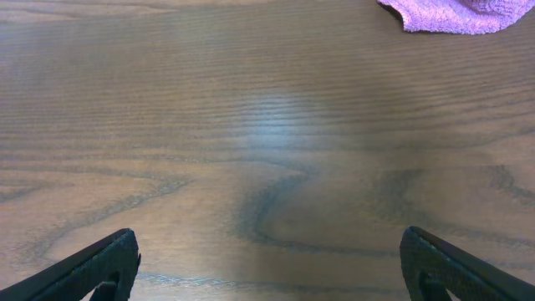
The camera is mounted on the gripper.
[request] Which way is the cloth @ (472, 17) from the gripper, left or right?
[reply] Easy: right.
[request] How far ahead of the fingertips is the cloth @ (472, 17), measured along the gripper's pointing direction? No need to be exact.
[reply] 0.18 m forward.
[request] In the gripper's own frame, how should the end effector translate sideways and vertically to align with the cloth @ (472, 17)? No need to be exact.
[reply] Shift 0.17 m right and 0.08 m up.
